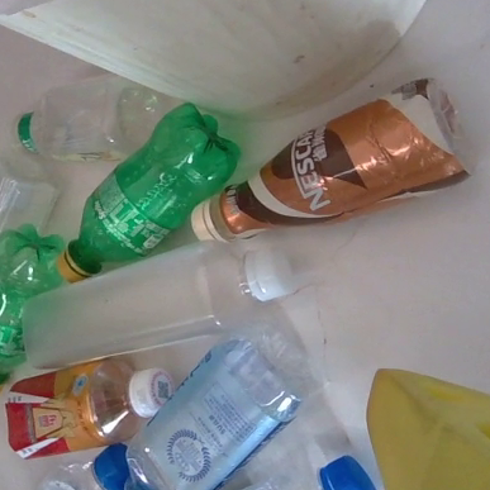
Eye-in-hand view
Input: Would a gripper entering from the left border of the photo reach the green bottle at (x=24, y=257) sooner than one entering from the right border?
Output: Yes
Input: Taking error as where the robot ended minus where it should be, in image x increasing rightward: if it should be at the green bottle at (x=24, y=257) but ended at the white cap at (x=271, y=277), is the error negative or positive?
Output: Positive
